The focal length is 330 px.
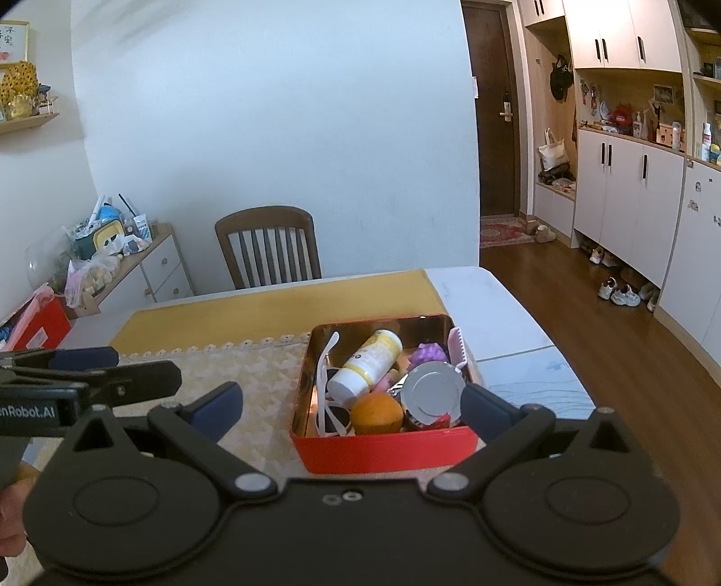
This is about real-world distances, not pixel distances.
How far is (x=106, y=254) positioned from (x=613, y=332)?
2327mm

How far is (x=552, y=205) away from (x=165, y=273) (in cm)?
282.8

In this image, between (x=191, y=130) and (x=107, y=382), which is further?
(x=191, y=130)

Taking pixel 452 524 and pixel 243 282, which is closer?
pixel 452 524

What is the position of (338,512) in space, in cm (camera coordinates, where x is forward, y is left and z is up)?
(5.0, 0.2, -3.5)

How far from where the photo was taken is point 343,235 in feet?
4.390

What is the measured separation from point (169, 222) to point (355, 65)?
977 millimetres

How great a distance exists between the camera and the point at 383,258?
1399mm

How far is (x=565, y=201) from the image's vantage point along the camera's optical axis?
2.206 m

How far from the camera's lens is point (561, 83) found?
1969 millimetres

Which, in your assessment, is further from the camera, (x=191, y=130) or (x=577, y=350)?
(x=577, y=350)

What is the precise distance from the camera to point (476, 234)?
4.483ft

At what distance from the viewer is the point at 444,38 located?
92.4 centimetres

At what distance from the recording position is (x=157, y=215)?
122.1 cm

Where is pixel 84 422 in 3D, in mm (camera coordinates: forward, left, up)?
(63, 70, -30)

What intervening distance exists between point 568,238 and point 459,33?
196.0 cm

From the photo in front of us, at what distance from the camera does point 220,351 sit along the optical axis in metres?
0.524

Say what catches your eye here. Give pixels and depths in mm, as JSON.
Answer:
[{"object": "purple toy", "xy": [431, 354], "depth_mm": 375}, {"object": "cluttered sideboard", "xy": [126, 262], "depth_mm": 981}, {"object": "red tin box", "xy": [383, 451], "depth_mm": 288}, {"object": "round metal lid", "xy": [433, 390], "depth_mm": 334}, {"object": "white bottle", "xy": [365, 368], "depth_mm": 376}]
